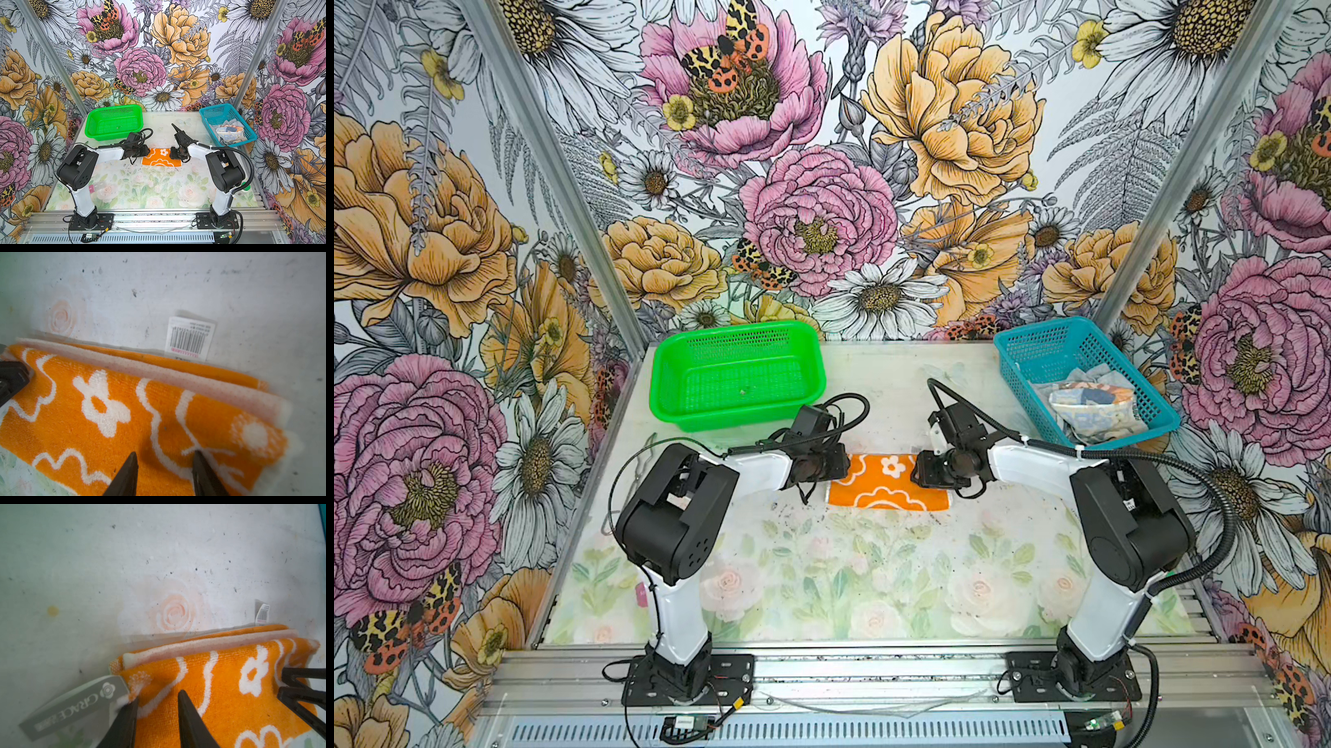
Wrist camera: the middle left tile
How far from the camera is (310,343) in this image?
0.07 meters

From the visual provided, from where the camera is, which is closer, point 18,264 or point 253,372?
point 253,372

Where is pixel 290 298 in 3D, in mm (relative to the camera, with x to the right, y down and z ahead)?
(69, -38, 75)

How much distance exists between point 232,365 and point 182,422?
0.05 metres

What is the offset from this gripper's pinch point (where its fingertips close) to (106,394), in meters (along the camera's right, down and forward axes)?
(-0.041, -0.041, 0.006)

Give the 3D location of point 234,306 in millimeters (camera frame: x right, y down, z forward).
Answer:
(44, -38, 85)

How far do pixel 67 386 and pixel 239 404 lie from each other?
0.430 ft

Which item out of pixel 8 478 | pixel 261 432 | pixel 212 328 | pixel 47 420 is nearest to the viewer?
pixel 261 432

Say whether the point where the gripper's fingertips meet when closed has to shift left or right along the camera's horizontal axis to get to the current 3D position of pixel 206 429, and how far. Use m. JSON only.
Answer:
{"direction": "right", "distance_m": 0.024}

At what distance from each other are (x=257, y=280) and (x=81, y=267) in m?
0.14

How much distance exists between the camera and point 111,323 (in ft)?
0.39

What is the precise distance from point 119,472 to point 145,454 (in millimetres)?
28

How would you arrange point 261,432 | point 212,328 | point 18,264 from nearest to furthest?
point 261,432
point 212,328
point 18,264

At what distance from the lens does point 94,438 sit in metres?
0.11

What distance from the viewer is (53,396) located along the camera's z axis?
0.13 meters

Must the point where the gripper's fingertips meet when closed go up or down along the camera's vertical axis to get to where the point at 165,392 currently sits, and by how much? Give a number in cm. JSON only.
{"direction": "up", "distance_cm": 4.4}

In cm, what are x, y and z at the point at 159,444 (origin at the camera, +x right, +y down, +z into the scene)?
(-0.3, 4.5, 9.2)

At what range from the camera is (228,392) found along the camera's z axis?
8.3 cm

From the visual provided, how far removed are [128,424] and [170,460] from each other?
0.04 meters

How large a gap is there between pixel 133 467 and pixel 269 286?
0.12 m

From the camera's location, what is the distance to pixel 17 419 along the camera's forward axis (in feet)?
0.50

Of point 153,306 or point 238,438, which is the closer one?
point 238,438

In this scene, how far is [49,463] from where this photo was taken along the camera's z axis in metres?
0.13

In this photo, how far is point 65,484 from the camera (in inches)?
4.79

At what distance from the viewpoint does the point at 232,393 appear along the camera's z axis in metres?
0.08

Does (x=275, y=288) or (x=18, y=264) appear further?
(x=18, y=264)

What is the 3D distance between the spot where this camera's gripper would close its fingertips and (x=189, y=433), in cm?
2.8
